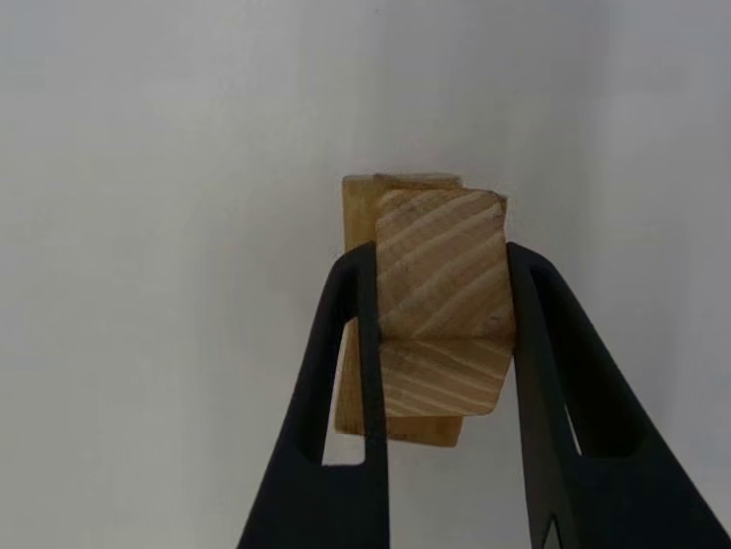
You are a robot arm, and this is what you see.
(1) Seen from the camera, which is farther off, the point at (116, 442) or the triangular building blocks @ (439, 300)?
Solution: point at (116, 442)
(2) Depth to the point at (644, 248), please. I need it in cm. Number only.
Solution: 17.9
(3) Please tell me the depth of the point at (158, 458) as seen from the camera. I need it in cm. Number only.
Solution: 19.4
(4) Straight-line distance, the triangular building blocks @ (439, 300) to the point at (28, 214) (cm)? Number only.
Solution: 12.5
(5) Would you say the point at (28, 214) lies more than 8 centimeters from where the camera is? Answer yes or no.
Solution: yes
